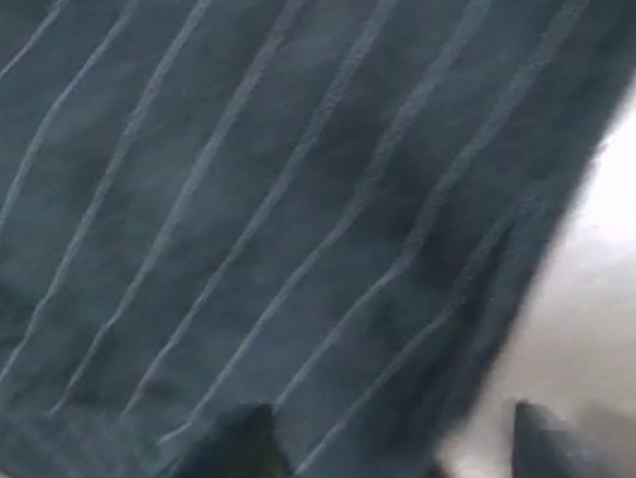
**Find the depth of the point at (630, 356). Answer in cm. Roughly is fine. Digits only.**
14

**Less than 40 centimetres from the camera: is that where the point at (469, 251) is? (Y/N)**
Y

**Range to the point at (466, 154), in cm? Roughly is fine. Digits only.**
15

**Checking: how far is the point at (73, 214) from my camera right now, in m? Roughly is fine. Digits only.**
0.21

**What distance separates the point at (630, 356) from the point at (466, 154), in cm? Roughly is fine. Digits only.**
4

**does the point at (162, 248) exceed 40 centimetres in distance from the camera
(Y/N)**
N

